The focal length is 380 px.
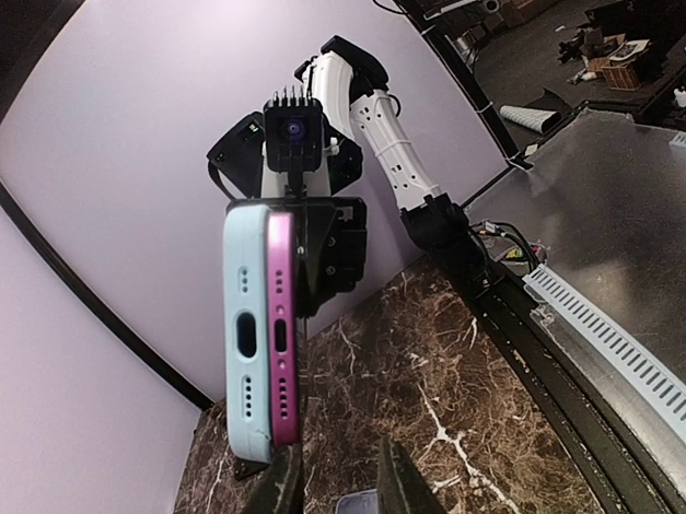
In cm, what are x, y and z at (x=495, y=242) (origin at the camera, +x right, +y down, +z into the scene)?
(26.6, -2.6, 62.0)

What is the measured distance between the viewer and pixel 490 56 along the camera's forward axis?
16.469ft

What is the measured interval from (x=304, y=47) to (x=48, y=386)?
0.87m

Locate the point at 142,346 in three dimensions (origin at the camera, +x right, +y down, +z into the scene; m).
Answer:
(-0.535, 0.238, 0.887)

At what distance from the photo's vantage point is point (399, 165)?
0.56m

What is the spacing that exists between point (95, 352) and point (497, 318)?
86.9cm

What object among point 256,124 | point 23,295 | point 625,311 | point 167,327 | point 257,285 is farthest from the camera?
point 167,327

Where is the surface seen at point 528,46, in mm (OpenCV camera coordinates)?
(2607, -2927, 4230)

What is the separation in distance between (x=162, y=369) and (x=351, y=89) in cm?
83.8

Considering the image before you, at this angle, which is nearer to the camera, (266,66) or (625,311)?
(625,311)

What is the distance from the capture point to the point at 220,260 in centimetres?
82.5

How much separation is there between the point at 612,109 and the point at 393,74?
50.2cm

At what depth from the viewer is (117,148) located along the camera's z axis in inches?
27.96

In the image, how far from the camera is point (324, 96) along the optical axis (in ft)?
1.47

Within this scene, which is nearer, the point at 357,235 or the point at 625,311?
the point at 357,235

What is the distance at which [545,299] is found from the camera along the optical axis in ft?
1.47

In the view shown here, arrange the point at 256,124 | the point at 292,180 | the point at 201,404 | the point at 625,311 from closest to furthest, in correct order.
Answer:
1. the point at 292,180
2. the point at 256,124
3. the point at 625,311
4. the point at 201,404

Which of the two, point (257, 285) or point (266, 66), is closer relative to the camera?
point (257, 285)

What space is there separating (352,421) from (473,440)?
20.7cm

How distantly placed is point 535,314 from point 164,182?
749 millimetres

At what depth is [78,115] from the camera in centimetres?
66.9

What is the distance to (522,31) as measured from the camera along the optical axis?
4.85m

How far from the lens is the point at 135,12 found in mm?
600
